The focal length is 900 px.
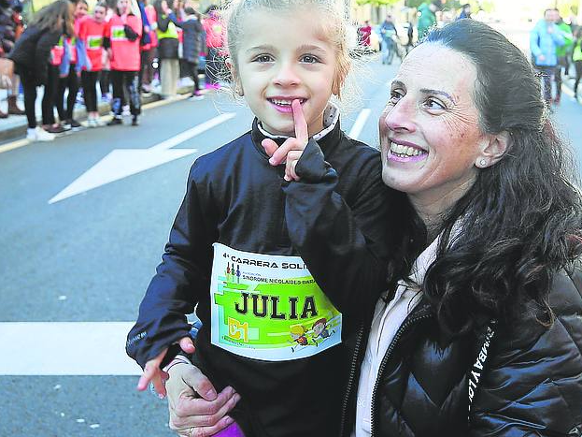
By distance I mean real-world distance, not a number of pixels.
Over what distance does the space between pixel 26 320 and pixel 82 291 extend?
54cm

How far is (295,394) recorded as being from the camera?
1.89 m

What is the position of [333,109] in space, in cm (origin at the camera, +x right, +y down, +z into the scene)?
(10, -25, 203)

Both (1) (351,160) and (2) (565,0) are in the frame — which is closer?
(1) (351,160)

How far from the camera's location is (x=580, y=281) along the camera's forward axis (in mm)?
1677

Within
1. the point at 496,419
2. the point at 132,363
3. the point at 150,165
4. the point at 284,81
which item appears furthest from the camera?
the point at 150,165

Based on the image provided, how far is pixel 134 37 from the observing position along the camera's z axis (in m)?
13.5

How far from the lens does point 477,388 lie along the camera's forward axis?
5.24 ft

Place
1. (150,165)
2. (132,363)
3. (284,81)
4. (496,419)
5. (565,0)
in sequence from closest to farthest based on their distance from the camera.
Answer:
(496,419) → (284,81) → (132,363) → (150,165) → (565,0)

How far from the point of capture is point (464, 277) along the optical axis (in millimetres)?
1611

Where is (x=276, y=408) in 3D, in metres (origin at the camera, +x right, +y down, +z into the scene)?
(-0.03, 0.40, 1.89)

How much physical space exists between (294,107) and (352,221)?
293mm

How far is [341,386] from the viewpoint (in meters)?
1.93

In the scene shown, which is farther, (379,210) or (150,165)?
(150,165)

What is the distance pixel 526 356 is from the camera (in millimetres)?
1555

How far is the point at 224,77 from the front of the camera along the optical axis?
7.61 feet

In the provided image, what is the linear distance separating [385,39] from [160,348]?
1417 inches

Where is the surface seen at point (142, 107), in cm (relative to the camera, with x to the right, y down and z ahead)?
(-280, -210, 1725)

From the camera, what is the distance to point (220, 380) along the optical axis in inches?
76.7

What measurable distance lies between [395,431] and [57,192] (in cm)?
708

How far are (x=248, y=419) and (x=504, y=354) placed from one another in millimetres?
609

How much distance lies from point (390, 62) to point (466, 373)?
36.1 meters

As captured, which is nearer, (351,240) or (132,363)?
(351,240)
